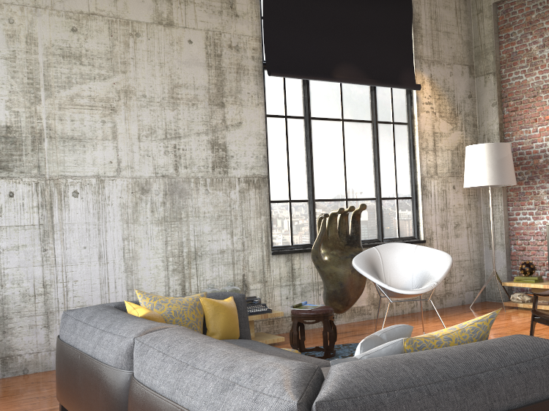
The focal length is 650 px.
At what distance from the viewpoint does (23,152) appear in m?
6.18

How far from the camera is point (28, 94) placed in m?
6.23

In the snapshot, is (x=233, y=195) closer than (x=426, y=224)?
Yes

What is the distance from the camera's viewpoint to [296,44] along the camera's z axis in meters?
7.97

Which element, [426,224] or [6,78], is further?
[426,224]

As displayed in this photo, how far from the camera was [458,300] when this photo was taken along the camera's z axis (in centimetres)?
934

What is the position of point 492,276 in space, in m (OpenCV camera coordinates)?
(3.21, 1.05, 9.57)

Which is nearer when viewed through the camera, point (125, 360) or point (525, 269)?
point (125, 360)

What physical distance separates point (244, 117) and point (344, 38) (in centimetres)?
189

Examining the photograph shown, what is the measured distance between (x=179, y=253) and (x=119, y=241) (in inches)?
26.9

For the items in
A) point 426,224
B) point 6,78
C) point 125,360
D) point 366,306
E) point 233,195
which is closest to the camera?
point 125,360

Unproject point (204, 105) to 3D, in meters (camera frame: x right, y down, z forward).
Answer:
(-0.78, -1.11, 7.25)

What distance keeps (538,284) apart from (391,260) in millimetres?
2540

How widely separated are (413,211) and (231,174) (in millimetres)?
2972

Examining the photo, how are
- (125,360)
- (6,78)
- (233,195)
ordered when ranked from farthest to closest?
(233,195), (6,78), (125,360)

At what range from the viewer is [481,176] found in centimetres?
867

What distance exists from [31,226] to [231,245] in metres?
2.18

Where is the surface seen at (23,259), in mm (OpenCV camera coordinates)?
(-2378, 513, 6129)

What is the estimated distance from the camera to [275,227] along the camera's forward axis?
7.82 metres

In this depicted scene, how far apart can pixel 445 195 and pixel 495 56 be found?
218cm

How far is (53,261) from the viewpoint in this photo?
6.28 meters

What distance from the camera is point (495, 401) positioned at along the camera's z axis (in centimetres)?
214

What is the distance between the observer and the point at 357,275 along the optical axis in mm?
7509
